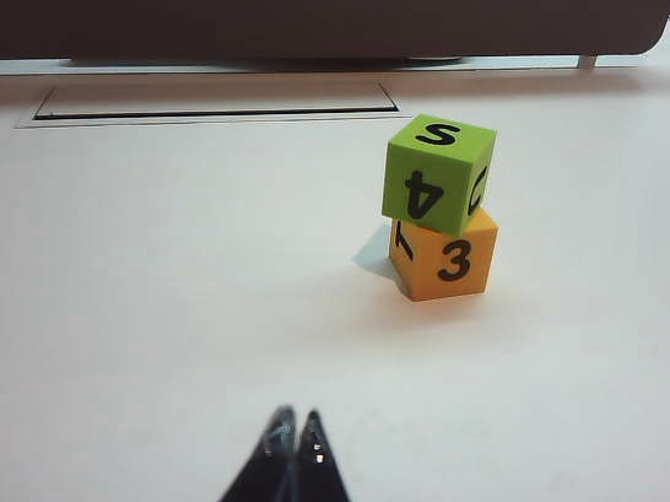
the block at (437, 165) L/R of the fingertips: right
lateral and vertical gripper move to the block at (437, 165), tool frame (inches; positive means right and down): 2.1, 2.0
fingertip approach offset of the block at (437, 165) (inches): 8.6
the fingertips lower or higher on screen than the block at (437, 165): lower
